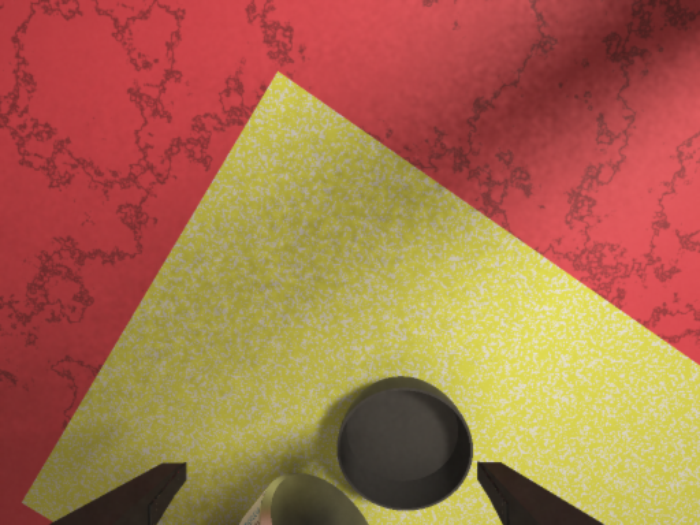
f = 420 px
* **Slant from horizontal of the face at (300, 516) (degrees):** 90
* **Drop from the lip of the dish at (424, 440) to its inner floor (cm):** 2
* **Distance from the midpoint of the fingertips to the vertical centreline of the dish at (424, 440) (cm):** 6
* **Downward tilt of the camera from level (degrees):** 79
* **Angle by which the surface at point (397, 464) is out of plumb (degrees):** 90
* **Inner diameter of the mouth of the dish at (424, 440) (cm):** 8
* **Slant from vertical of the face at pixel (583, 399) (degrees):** 90
